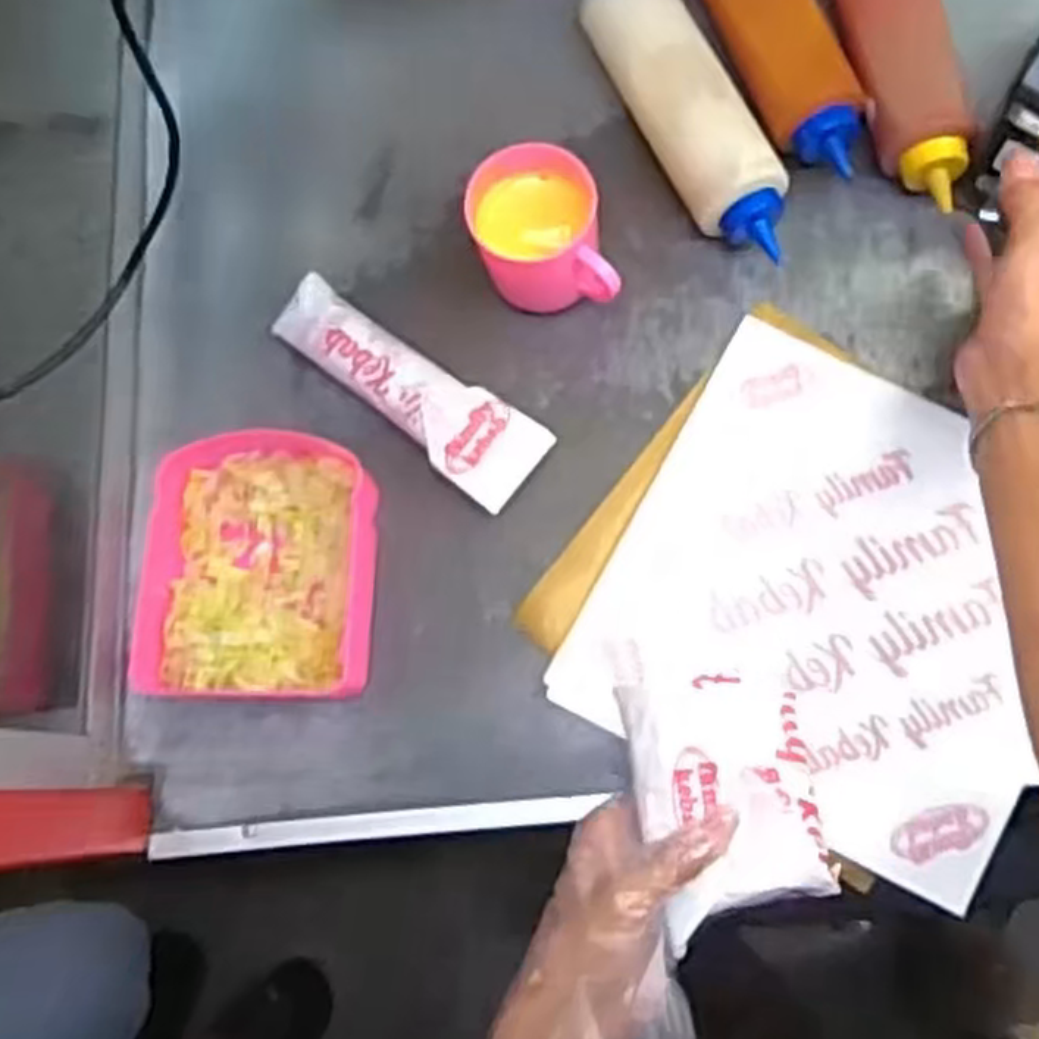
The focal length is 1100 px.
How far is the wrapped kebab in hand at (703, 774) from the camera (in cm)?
52.7
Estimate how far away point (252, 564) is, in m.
0.605
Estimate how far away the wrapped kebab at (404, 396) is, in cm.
65.4
